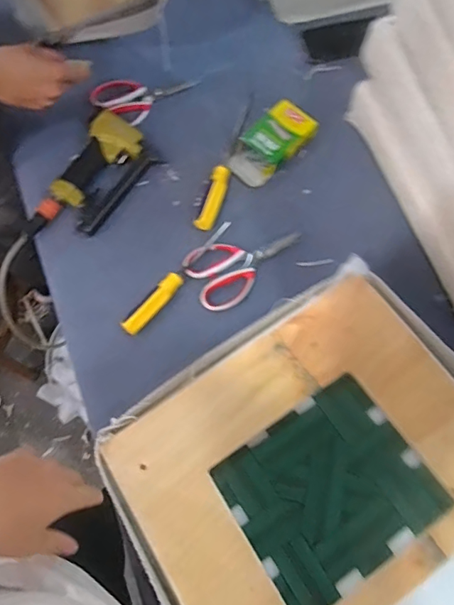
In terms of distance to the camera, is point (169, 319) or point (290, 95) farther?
point (290, 95)

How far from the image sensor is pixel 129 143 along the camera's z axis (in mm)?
839

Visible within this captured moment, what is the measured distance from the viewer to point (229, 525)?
1.905 feet

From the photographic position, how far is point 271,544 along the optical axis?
58.5cm

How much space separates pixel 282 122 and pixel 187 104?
0.626ft

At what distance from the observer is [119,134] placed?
0.838 meters

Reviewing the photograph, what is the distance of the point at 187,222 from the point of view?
0.802 m

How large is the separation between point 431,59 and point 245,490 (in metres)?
0.619

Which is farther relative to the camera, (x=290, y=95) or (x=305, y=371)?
(x=290, y=95)

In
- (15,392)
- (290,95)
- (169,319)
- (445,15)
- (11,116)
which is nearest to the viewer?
(445,15)

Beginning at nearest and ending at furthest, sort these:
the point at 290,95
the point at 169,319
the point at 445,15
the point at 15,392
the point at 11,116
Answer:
the point at 445,15, the point at 169,319, the point at 11,116, the point at 290,95, the point at 15,392

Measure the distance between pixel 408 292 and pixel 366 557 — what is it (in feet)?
1.244

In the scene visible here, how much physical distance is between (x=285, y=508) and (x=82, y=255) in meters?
0.492

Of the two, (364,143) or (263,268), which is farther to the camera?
(364,143)

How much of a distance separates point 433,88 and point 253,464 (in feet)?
1.840

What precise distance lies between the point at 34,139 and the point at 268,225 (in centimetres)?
46.1

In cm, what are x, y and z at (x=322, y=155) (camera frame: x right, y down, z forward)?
(17.0, -26.2, 85.9)

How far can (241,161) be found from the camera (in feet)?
2.759

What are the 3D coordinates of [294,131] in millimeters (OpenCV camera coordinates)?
(118, -301, 849)

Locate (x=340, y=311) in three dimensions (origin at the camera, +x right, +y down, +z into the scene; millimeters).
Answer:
(156, 12, 661)

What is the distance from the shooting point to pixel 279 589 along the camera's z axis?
1.855ft

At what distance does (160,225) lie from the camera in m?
0.799

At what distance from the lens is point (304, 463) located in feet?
2.023
